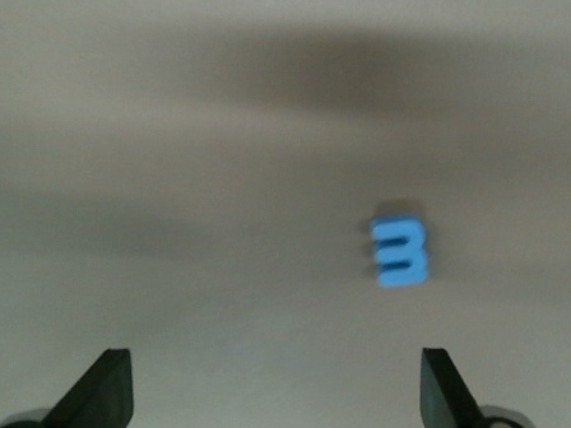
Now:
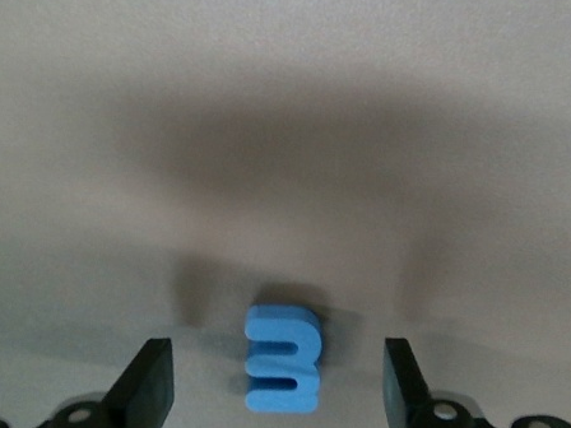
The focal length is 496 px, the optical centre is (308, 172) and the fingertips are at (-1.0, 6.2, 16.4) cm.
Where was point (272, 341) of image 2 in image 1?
[392, 238]
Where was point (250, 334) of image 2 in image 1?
[376, 235]
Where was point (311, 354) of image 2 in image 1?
[419, 241]
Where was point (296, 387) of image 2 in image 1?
[410, 267]
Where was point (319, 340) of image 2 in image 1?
[423, 231]
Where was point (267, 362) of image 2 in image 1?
[389, 253]
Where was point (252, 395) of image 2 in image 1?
[381, 276]
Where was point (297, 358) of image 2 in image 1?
[409, 246]
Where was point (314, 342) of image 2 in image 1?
[420, 232]
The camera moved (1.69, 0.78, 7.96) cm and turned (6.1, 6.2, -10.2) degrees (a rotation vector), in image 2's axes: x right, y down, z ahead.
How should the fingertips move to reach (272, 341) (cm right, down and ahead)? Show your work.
Match in image 1: (392, 238)
Lens distortion: small
Corrected for the turn = (392, 238) rotated by (-6.1, -6.2, 10.2) degrees = (321, 301)
Disparity in x = 321 - 272 = 49 px
Pixels from centre = 321 - 308 = 13 px
Depth = (focal length × move right - pixels from centre × move ahead) / disparity = (496 × 1.69 - 13 × 7.96) / 49 = (838.24 - 103.48) / 49 = 734.76 / 49 = 15.0 cm
Right of the camera = (x - centre x) × depth / focal length = (272 - 308) × 15.0 / 496 = -1.1 cm
Down from the camera = (y - centre y) × depth / focal length = (341 - 172) × 15.0 / 496 = 5.1 cm
From the fingertips = (right, down, depth) - fingertips = (-1.1, 5.1, 15.0) - (-1.0, 6.2, 16.4) = (-0.1, -1.1, -1.4) cm
If I closed now, would that point be between the fingertips? maybe
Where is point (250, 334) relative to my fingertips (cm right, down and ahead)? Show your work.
Match in image 1: (376, 235)
Lens distortion: small
Corrected for the turn = (376, 235) rotated by (-6.1, -6.2, 10.2) degrees = (306, 295)
Disparity in x = 306 - 250 = 56 px
Pixels from centre = 306 - 308 = -2 px
Depth = (focal length × move right - pixels from centre × move ahead) / disparity = (496 × 1.69 - (-2) × 7.96) / 56 = (838.24 - (-15.92)) / 56 = 854.16 / 56 = 15.3 cm
Right of the camera = (x - centre x) × depth / focal length = (250 - 308) × 15.3 / 496 = -1.8 cm
Down from the camera = (y - centre y) × depth / focal length = (334 - 172) × 15.3 / 496 = 5.0 cm
From the fingertips = (right, down, depth) - fingertips = (-1.8, 5.0, 15.3) - (-1.0, 6.2, 16.4) = (-0.8, -1.2, -1.1) cm
If I closed now, would that point be between the fingertips? maybe
